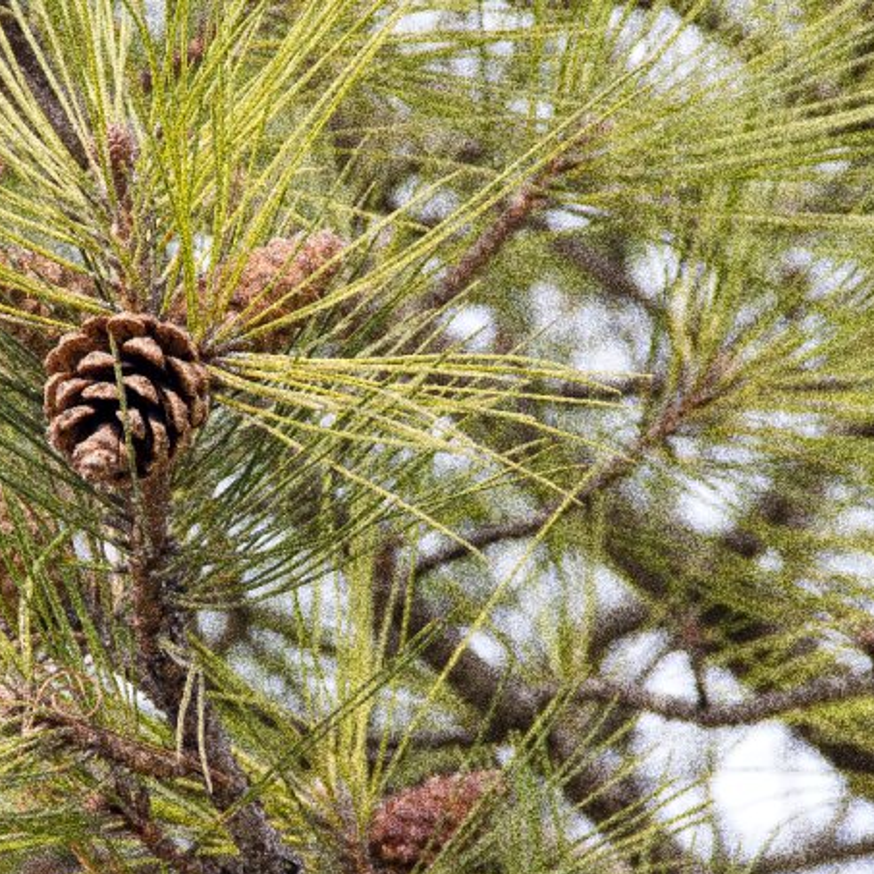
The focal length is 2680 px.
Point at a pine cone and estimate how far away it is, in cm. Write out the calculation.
Location: (124, 396)
Opposite edges: (76, 469), (172, 323)
Size in the image = sqrt((172 - 76)^2 + (469 - 323)^2) = 175 px
Real size ≈ 5.8 cm
Distance = focal length * real size / size in the image = 2680 * 5.8 / 175 = 88.8 cm
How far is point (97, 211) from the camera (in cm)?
91.3
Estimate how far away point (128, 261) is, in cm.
90.7
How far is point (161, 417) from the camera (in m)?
0.89
